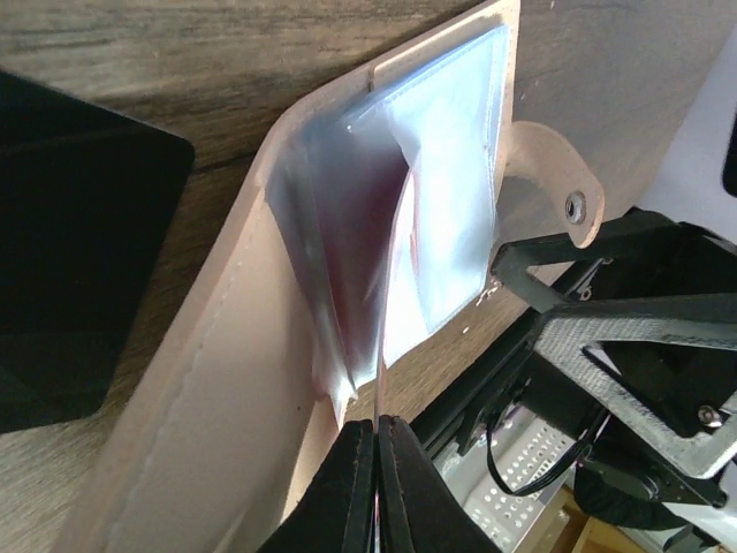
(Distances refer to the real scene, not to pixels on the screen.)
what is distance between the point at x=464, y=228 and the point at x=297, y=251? 6.6 cm
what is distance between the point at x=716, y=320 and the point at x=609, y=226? 6.9 cm
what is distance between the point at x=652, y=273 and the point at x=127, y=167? 20.5 cm
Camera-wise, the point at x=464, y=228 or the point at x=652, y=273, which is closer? the point at x=464, y=228
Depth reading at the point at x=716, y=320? 13.1 cm
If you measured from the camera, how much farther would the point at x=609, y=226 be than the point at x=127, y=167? 12.5 cm
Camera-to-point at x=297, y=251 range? 9.1 cm
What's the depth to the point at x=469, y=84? 10.8 cm
